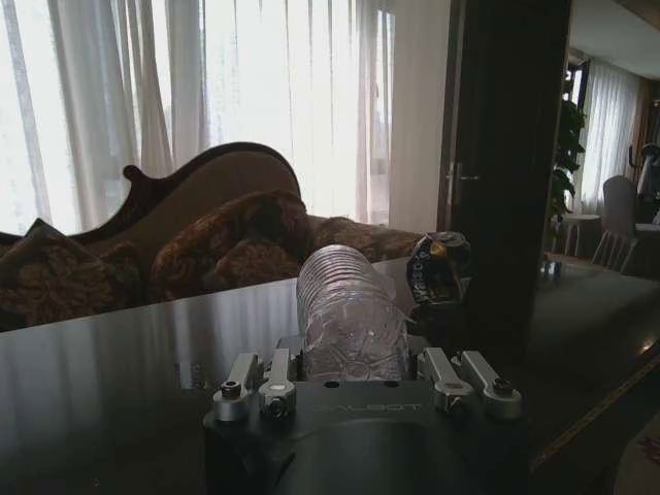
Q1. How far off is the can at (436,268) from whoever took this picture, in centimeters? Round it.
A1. 54 centimeters.

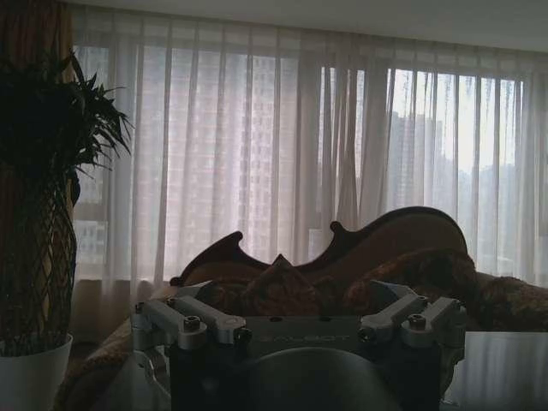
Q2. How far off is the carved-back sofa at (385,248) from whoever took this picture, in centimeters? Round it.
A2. 183 centimeters.

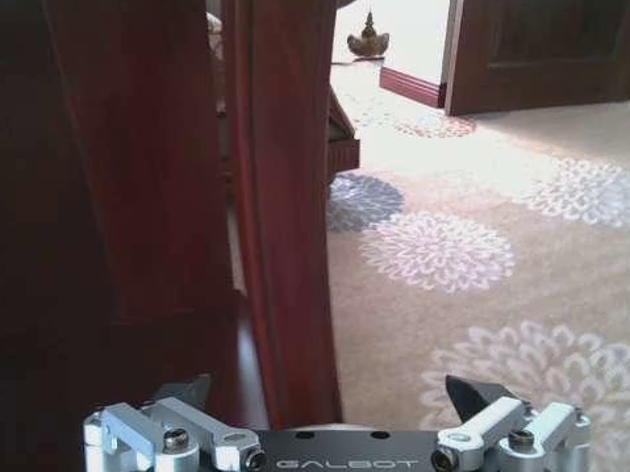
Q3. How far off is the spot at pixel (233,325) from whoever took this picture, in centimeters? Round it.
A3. 78 centimeters.

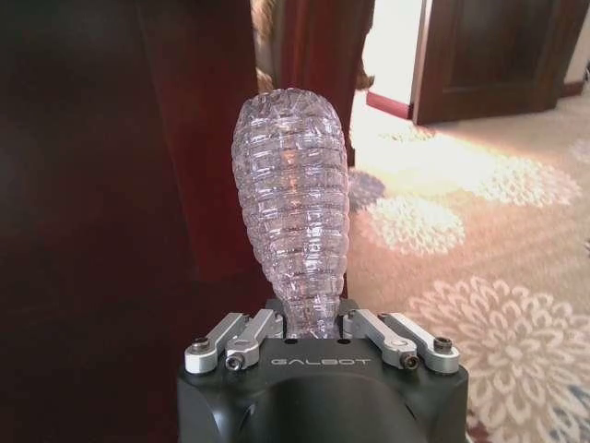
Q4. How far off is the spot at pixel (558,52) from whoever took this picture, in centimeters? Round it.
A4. 183 centimeters.

